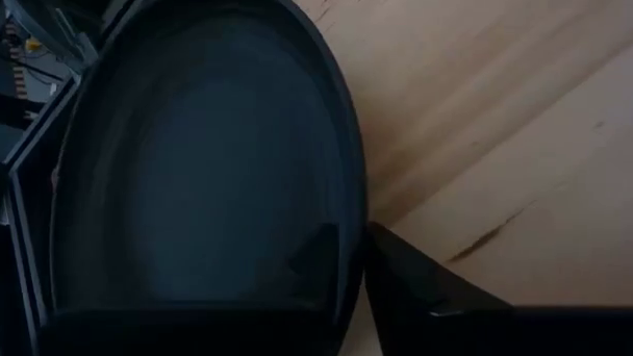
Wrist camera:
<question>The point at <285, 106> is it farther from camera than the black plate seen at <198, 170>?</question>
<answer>no</answer>
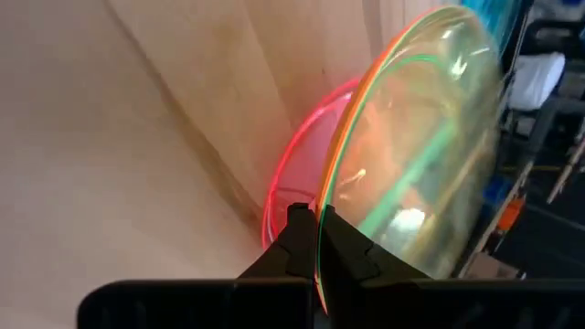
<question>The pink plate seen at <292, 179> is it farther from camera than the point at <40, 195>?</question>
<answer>yes</answer>
